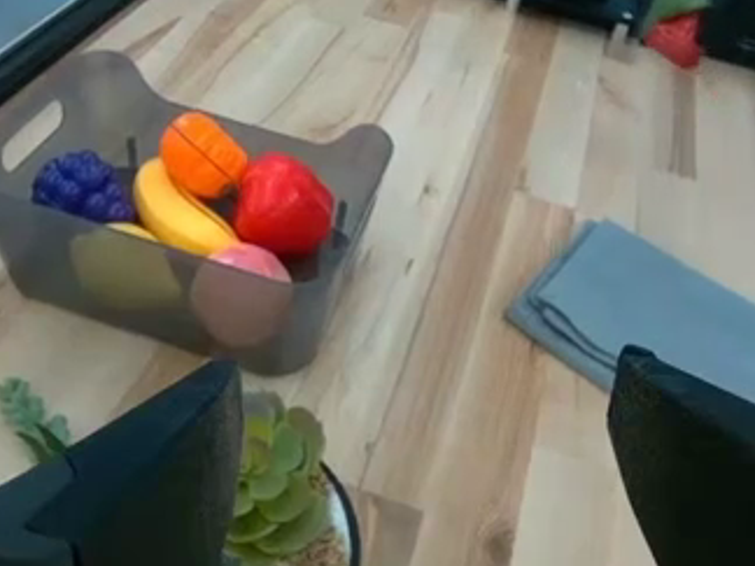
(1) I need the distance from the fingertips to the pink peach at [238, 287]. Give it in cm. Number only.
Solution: 25.0
